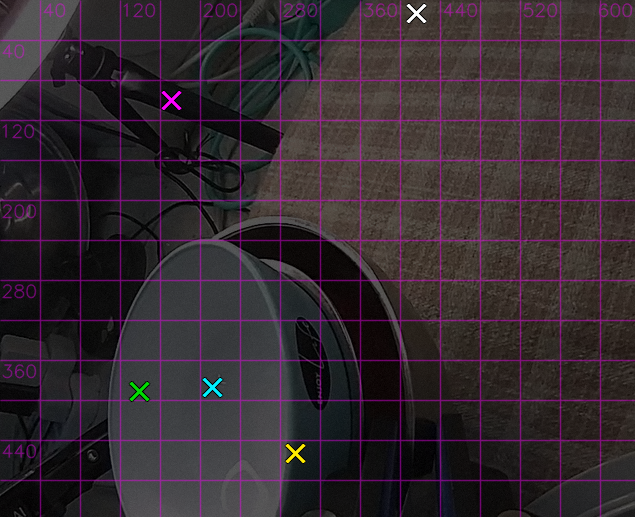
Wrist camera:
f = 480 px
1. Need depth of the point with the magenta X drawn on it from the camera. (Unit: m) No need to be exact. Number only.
0.33
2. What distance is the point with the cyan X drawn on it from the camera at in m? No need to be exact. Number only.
0.14
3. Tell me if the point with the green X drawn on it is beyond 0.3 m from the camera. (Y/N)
N
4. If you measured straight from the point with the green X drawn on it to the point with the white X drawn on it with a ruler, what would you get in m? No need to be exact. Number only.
0.29
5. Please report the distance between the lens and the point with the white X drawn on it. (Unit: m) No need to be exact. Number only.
0.30
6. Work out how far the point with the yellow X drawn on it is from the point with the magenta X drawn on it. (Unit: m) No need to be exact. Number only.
0.30
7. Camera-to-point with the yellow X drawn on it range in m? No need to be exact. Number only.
0.09
